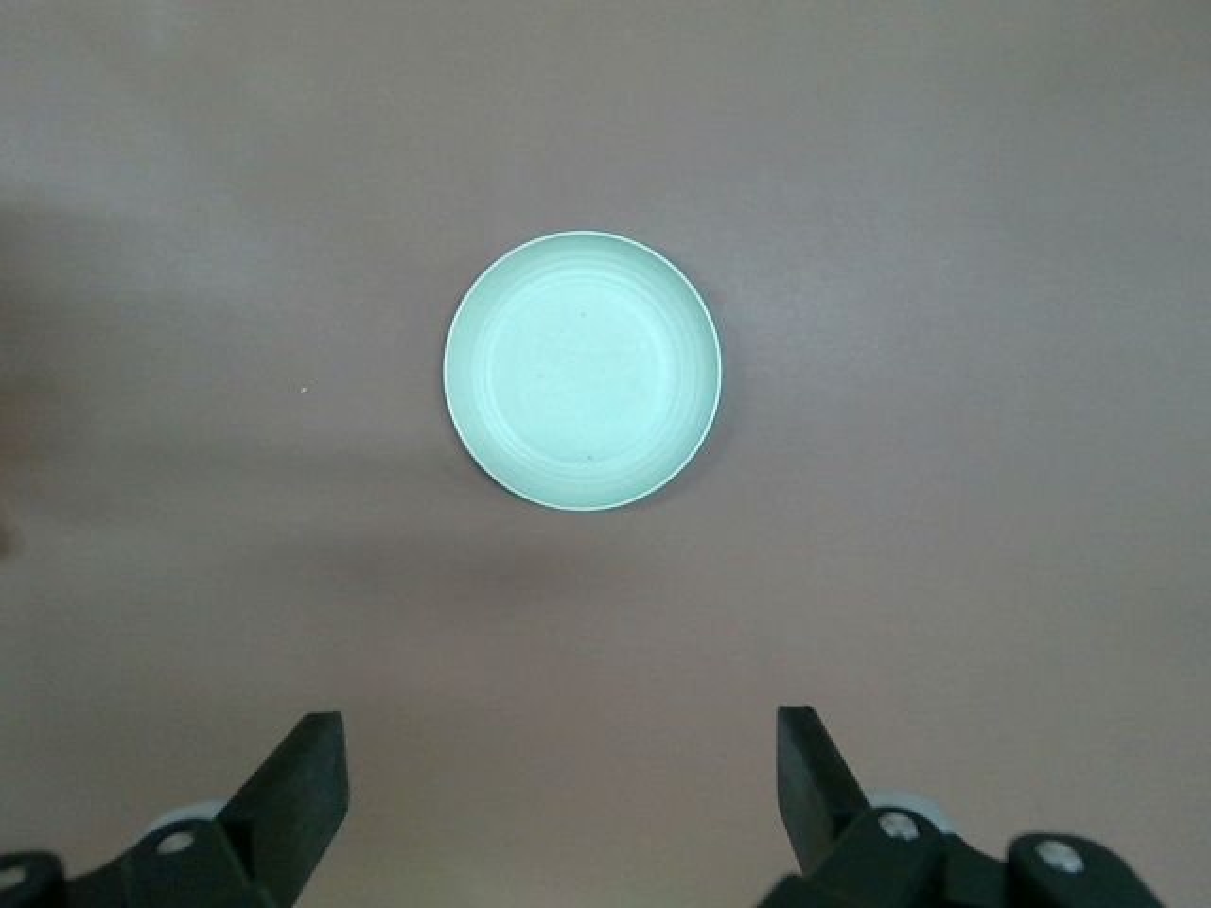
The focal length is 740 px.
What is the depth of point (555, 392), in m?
0.616
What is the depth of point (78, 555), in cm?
64.4
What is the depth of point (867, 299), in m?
0.607
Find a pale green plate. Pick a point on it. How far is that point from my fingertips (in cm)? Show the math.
Where the fingertips would meet: pixel (561, 723), depth ≈ 16.4 cm
Pale green plate: pixel (581, 345), depth ≈ 61.2 cm
Ahead = object depth - fingertip depth = 61.2 - 16.4 = 44.8 cm
Right of the fingertips ≈ -1.3 cm
Down from the fingertips ≈ -15.3 cm
Straight-line distance = sqrt(ahead^2 + right^2 + down^2) = sqrt(44.8^2 + (-1.3)^2 + (-15.3)^2) = 47.4 cm
